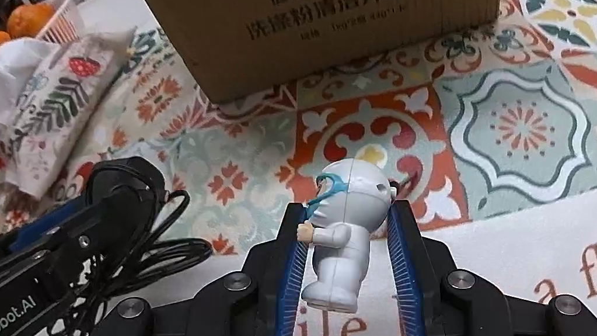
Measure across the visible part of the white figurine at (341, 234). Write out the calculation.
Physical span: about 2.0 cm
Endpoints: (304, 222), (369, 244)
Span in the image = sqrt((369 - 304)^2 + (244 - 222)^2) = 69 px
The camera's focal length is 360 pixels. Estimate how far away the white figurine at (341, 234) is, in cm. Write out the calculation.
Distance = focal length * physical span / span in the image = 360 * 2.0 / 69 = 10.4 cm
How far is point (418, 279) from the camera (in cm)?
7.9
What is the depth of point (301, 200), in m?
0.20
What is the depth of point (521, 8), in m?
0.26
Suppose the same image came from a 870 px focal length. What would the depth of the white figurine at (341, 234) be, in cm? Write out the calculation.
Distance = focal length * physical span / span in the image = 870 * 2.0 / 69 = 25.2 cm
